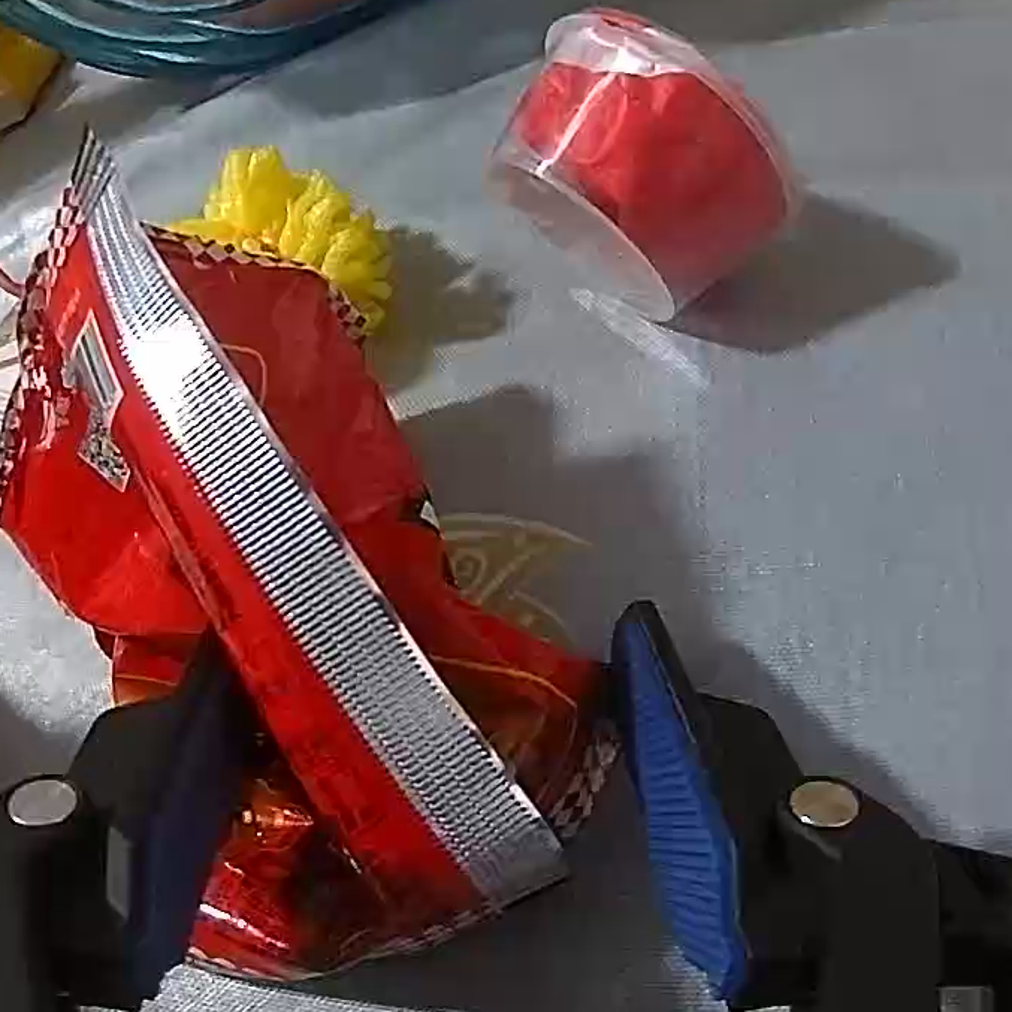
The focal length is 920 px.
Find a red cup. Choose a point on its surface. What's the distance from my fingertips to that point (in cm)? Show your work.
Where the fingertips would meet: at (447, 651), depth ≈ 12.9 cm
Red cup: at (642, 156), depth ≈ 13.8 cm
Ahead = object depth - fingertip depth = 13.8 - 12.9 = 0.9 cm
Right of the fingertips ≈ 3.0 cm
Down from the fingertips ≈ -7.4 cm
Distance = √(ahead² + right² + down²) = √(0.9² + 3.0² + (-7.4)²) = 8.0 cm
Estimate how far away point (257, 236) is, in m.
0.171
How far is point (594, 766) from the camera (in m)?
0.113
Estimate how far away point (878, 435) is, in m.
0.135
